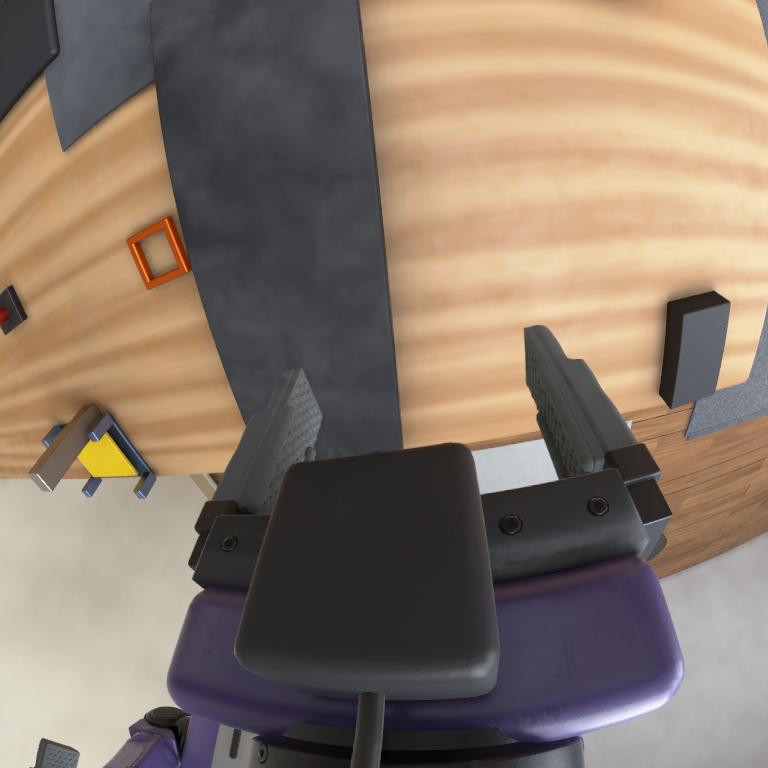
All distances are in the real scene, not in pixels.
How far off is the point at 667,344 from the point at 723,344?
0.213 ft

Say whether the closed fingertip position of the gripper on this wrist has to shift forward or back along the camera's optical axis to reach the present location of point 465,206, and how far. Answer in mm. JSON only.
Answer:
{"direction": "forward", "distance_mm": 81}

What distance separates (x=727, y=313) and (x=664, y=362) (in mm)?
84

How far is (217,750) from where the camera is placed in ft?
1.073

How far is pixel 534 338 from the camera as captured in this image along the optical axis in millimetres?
132

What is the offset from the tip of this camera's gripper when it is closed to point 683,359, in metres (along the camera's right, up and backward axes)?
(0.263, 0.019, -0.105)

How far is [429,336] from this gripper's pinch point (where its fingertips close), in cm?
14.9

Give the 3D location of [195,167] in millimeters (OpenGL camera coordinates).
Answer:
(-133, 153, -205)

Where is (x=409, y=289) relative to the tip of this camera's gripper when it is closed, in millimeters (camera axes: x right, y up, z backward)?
(6, 69, -121)

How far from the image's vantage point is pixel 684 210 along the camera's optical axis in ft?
0.697

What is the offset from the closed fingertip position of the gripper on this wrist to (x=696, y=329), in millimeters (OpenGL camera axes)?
(265, 45, -86)

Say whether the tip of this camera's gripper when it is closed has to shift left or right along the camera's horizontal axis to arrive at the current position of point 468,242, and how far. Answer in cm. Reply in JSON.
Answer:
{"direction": "right", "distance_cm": 4.9}

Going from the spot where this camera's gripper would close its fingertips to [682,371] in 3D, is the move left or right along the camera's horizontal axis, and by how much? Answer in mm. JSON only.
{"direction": "right", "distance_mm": 269}

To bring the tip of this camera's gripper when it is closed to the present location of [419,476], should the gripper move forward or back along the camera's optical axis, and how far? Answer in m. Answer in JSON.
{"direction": "back", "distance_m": 0.107}

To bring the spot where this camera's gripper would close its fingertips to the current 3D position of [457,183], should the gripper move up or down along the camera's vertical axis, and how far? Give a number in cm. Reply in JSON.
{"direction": "up", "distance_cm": 13.7}

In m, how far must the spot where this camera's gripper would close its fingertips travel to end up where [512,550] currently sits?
0.105

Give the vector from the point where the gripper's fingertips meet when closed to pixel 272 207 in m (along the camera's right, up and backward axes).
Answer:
(-0.090, 0.116, -0.066)

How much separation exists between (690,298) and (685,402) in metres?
0.108

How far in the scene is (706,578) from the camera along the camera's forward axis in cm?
205.8

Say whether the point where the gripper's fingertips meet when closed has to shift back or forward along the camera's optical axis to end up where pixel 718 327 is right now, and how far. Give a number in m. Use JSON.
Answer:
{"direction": "forward", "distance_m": 0.082}
